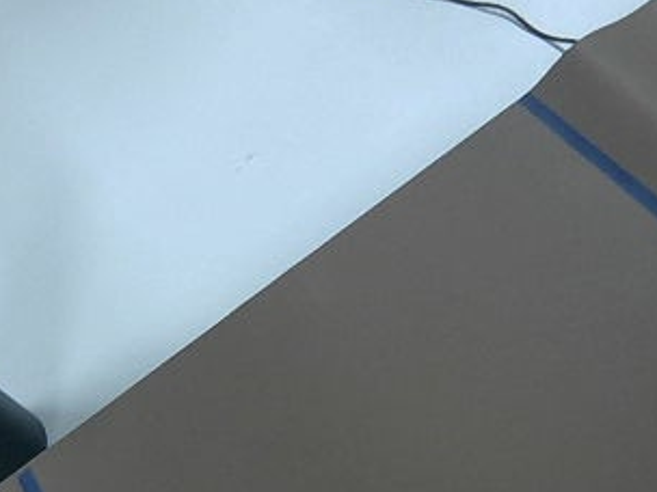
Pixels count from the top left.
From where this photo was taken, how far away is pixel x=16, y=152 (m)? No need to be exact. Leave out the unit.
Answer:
0.94
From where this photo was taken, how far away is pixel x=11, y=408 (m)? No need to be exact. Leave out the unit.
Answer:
0.74
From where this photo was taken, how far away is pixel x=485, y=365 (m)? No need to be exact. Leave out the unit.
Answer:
0.57
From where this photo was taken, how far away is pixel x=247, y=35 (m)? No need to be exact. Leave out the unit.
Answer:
0.94
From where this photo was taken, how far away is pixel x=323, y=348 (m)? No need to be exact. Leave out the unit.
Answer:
0.61
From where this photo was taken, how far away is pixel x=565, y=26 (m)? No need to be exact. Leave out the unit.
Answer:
0.83
